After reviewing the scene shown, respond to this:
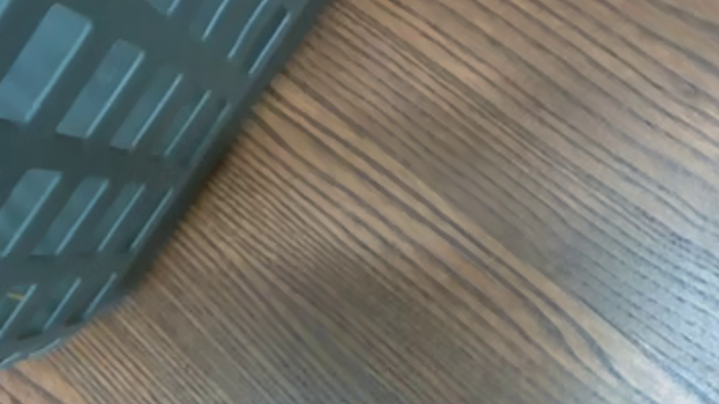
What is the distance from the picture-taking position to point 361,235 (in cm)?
26.2

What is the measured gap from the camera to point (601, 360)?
0.238m

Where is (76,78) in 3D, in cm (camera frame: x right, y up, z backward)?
(-6.2, 2.7, -14.6)

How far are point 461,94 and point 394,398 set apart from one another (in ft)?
0.395

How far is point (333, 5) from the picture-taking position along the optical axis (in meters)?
0.275

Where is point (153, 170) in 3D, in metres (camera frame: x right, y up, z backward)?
(-0.065, 0.010, -0.210)

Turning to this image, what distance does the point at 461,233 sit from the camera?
0.254 meters

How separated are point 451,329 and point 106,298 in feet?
0.428

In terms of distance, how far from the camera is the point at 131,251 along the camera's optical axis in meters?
0.238

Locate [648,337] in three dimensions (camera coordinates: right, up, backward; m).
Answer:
(0.104, -0.049, -0.235)

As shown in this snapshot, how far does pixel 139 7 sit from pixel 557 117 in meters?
0.161

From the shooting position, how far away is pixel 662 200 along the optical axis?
0.785 ft

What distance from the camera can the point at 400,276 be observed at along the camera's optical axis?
0.257 meters

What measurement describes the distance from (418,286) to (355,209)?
0.040 metres

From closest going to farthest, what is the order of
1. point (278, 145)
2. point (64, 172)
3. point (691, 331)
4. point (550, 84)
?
point (64, 172), point (691, 331), point (550, 84), point (278, 145)

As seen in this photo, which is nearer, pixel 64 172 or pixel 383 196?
pixel 64 172

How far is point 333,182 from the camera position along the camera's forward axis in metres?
0.267

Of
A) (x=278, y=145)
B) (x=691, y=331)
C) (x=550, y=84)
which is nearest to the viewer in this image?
(x=691, y=331)

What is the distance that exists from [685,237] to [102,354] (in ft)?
0.777

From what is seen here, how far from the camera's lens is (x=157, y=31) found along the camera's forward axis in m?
0.163

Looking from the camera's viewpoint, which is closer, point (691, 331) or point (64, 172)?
point (64, 172)

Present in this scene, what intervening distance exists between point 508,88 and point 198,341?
0.161m

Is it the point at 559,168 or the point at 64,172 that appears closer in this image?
the point at 64,172
